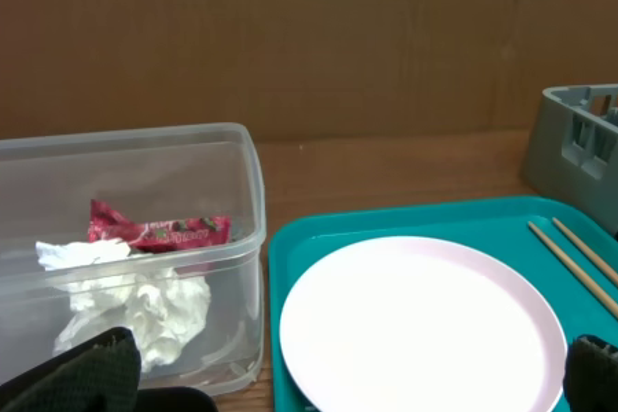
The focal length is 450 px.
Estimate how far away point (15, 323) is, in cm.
21.7
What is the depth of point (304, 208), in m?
0.464
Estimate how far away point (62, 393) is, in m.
0.071
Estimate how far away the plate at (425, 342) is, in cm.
28.8
